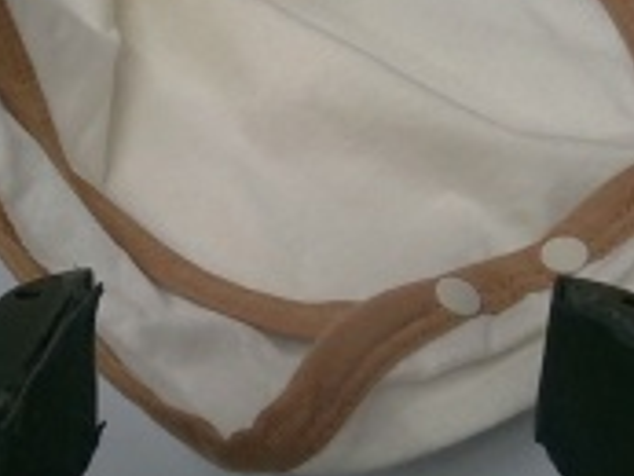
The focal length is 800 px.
i need the depth for the bodysuit near (x=346, y=64)
Measure in centimetres.
18.2 centimetres
Pick the farther one: pixel (x=93, y=206) or pixel (x=203, y=470).
pixel (x=93, y=206)
Pixel (x=518, y=444) closer than pixel (x=386, y=162)?
yes
Let me know the depth of pixel (x=185, y=170). Measure in centimetres.
18.3 centimetres
What's the distance to pixel (x=67, y=49) from the camera position? Measure in centimetres.
18.8 centimetres
How far away does pixel (x=408, y=119) sit from the point where this was shot? Measure in centimetres.
17.8 centimetres
